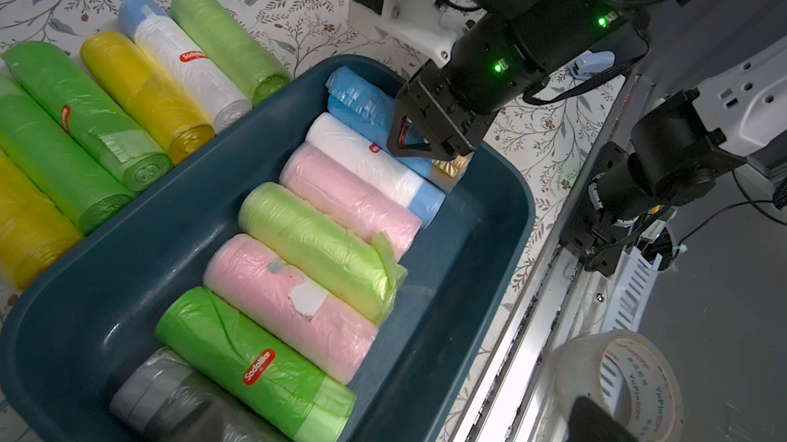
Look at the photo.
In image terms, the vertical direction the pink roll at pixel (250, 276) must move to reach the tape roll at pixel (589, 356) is down.
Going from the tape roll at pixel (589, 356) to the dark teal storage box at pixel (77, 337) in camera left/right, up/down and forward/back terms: 39 cm left, 4 cm up and 8 cm back.
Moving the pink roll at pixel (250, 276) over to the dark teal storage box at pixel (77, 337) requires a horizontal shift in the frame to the left.
